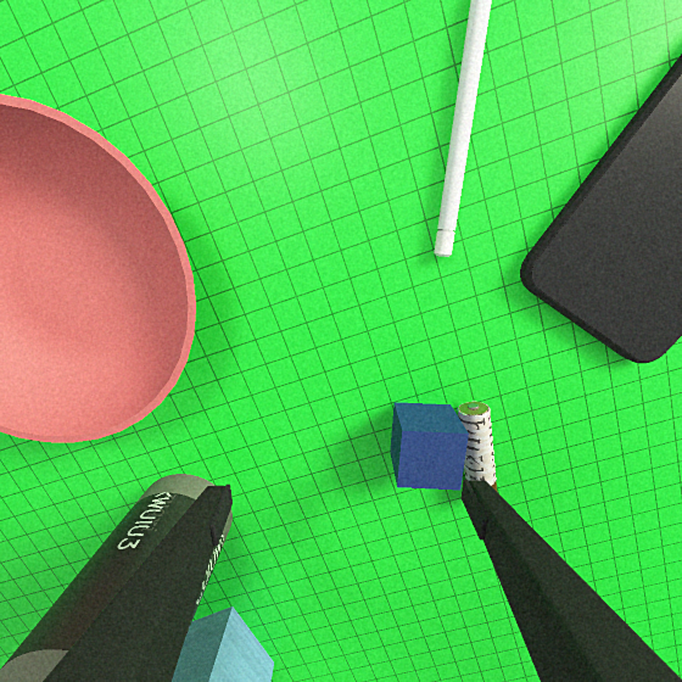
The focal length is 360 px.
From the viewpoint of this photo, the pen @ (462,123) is 138 millimeters away.
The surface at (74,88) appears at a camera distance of 143 millimeters.
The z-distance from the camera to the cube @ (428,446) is 152 millimeters.
